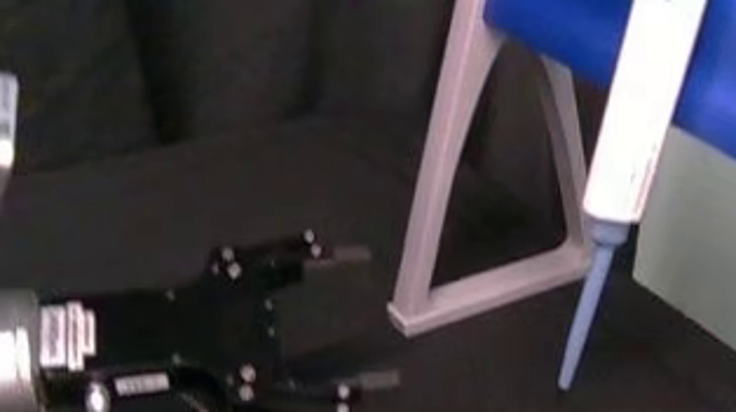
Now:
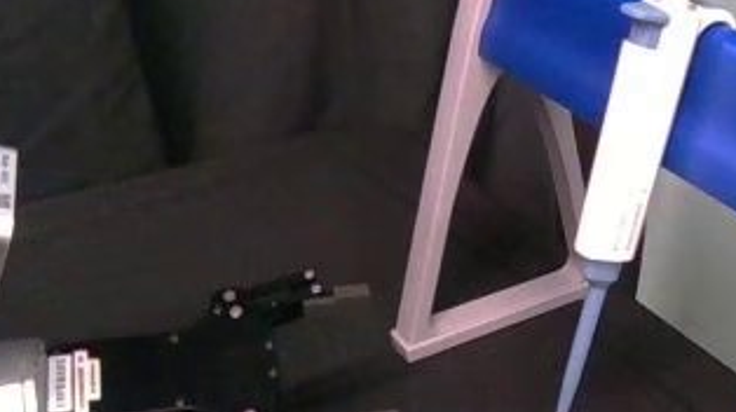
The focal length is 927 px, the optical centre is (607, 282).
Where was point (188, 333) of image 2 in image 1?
[185, 290]
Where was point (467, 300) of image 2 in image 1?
[466, 276]
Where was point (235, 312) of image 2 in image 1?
[233, 271]
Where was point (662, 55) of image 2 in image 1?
[675, 6]
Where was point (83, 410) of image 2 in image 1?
[76, 364]
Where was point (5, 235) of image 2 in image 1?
[3, 167]
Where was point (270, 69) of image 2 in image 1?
[266, 47]
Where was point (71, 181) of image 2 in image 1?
[61, 156]
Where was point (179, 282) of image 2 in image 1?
[171, 256]
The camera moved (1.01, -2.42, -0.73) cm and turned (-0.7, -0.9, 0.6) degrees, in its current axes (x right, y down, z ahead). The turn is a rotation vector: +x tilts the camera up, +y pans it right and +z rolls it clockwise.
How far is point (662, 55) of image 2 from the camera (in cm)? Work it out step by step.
In image 1: (675, 6)
Lens distortion: small
Corrected for the turn = (675, 6) rotated by (0.7, 0.9, -0.6) degrees = (687, -8)
Shift in y = -8 - 55 = -63 px
Pixels from centre = -8 - 282 = -290 px
Depth = (focal length * move down - pixels from centre * move ahead) / shift = (927 * (-2.42) - (-290) * (-0.73)) / (-63) = (-2243.34 - 211.7) / (-63) = -2455.04 / (-63) = 39.0 cm
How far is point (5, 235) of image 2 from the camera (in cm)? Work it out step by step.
In image 1: (3, 167)
Lens distortion: too large to triangulate
Estimated depth ≈ 30.0 cm
